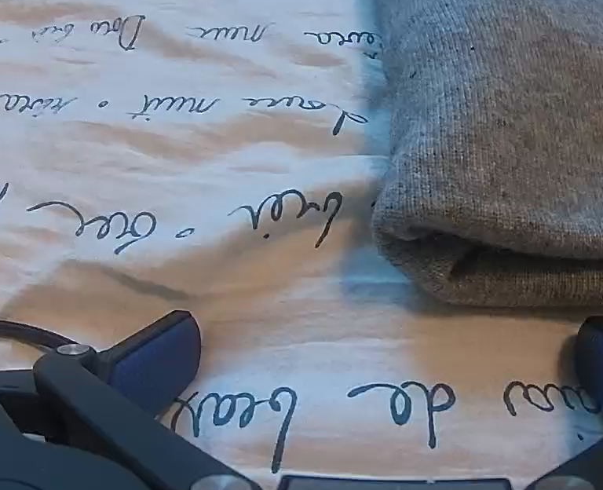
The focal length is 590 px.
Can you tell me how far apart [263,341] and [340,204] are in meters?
0.047

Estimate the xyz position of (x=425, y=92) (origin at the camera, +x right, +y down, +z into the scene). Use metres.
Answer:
(0.034, -0.042, 0.156)

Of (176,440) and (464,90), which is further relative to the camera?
(464,90)

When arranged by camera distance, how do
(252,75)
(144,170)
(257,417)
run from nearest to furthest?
(257,417), (144,170), (252,75)

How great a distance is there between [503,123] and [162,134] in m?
0.118

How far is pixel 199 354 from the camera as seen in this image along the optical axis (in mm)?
141

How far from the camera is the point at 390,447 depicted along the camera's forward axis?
0.123m

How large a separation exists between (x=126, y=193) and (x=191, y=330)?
6.6 cm

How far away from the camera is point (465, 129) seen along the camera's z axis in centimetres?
14.3

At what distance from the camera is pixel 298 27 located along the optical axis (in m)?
0.258

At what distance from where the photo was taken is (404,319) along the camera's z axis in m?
0.147

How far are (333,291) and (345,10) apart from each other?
0.170m

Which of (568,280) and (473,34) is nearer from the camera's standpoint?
(568,280)

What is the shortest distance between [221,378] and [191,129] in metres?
0.098

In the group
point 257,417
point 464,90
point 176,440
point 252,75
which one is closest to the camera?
point 176,440

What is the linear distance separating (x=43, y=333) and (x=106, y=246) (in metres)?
0.033

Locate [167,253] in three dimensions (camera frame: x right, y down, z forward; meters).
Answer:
(-0.038, 0.003, 0.162)

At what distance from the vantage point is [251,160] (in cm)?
19.1

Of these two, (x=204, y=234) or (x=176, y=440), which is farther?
(x=204, y=234)

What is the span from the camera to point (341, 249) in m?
0.163

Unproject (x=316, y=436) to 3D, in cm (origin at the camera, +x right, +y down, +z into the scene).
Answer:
(0.2, 4.3, 12.6)

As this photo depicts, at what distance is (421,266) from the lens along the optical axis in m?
0.144

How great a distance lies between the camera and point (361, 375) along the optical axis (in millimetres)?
136
